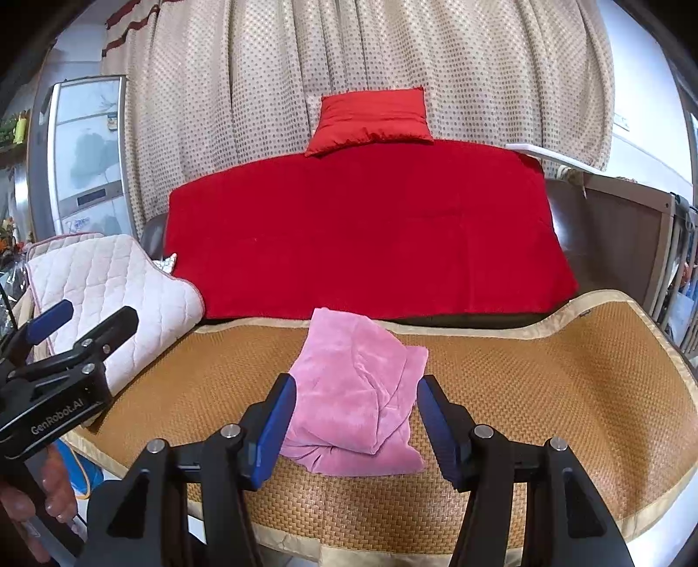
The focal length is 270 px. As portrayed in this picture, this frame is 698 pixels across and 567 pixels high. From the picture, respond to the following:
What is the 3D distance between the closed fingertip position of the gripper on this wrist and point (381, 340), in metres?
0.32

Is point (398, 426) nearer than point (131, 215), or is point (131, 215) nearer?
point (398, 426)

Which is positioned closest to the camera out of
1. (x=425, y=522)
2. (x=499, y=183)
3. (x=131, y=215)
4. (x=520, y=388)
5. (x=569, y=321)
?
(x=425, y=522)

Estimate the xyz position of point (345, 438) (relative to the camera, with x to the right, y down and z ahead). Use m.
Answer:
(-0.009, 0.150, 0.280)

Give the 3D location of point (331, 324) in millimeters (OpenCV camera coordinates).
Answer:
(-40, 33, 502)

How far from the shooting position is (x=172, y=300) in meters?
0.66

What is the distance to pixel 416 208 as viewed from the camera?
27.04 inches

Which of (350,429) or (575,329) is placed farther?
(575,329)

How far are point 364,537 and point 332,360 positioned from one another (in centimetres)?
26.0

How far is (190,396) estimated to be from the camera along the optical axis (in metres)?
0.45

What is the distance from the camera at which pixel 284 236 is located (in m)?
0.76

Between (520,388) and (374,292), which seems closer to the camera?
(520,388)

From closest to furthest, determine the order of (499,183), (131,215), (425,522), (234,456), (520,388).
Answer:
(234,456) < (425,522) < (520,388) < (499,183) < (131,215)

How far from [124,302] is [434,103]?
1.31 metres

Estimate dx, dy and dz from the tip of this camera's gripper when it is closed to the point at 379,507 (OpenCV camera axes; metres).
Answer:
(0.032, 0.220, 0.142)

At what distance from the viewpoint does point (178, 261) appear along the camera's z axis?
2.765ft

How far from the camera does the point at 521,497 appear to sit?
228mm

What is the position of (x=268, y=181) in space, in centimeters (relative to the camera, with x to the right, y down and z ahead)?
(-27.8, -41.0, 78.6)

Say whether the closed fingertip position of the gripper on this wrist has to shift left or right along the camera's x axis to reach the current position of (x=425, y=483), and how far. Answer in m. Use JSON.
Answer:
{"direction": "right", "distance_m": 0.095}

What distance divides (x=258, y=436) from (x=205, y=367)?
56.0cm

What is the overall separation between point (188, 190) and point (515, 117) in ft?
4.40

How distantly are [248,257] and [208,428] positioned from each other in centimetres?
53.5

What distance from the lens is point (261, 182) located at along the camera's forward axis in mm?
791

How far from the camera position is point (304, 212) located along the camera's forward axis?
0.75 m

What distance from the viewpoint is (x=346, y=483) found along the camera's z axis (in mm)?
305

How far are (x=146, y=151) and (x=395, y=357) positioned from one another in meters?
1.50

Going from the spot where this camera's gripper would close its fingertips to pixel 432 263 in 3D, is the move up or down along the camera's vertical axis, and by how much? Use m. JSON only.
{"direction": "up", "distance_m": 0.147}
